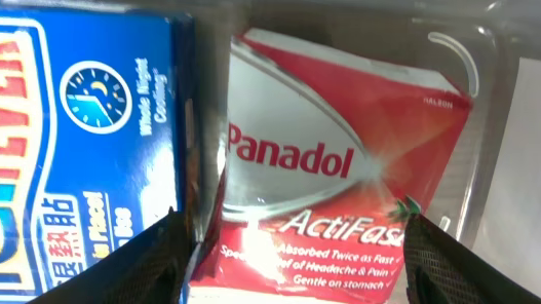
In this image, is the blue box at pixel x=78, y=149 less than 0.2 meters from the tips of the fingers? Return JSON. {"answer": true}
